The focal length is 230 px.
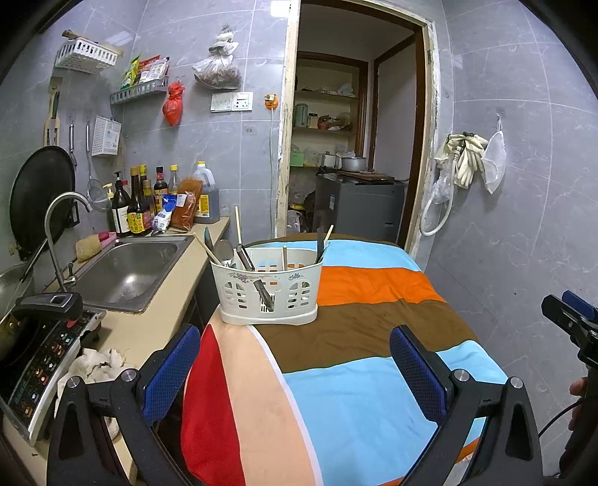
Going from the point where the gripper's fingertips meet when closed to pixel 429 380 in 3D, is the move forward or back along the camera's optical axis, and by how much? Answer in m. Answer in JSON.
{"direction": "back", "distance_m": 0.065}

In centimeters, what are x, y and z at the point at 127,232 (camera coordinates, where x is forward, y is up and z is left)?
(72.1, 11.1, 65.4)

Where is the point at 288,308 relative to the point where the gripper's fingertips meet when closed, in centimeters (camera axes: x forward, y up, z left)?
(26.3, -4.8, 1.1)

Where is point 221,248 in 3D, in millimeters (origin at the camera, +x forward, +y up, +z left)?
(375, 21, 124)

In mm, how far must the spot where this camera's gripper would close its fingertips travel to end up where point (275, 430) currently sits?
198

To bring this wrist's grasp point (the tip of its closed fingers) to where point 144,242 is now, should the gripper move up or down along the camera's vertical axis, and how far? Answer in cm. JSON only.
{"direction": "up", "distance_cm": 10.0}

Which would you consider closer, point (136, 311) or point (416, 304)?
point (136, 311)

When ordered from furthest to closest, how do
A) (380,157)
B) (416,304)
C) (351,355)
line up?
(380,157) → (416,304) → (351,355)

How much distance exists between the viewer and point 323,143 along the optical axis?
2069 mm

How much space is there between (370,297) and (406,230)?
84.2 cm

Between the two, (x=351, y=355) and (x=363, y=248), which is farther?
(x=363, y=248)

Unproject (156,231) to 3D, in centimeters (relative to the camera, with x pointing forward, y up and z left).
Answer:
(77.1, 11.2, 53.8)

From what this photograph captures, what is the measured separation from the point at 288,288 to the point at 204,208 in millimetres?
633

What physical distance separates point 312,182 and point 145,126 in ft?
5.451

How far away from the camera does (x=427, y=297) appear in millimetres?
506

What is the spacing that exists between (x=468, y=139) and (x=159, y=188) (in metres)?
1.323

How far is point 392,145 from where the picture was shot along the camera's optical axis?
1.520m

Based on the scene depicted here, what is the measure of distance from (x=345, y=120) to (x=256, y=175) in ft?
5.300

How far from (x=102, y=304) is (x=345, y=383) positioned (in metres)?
0.528

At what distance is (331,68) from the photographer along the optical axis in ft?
5.433

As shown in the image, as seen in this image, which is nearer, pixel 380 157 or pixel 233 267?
pixel 233 267

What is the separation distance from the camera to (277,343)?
36.5 cm

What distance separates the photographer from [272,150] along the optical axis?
2.822 feet

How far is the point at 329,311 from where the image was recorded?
448mm

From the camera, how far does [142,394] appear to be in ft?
0.184

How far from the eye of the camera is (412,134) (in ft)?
4.018

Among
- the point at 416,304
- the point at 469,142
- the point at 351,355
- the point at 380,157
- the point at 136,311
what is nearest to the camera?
the point at 351,355
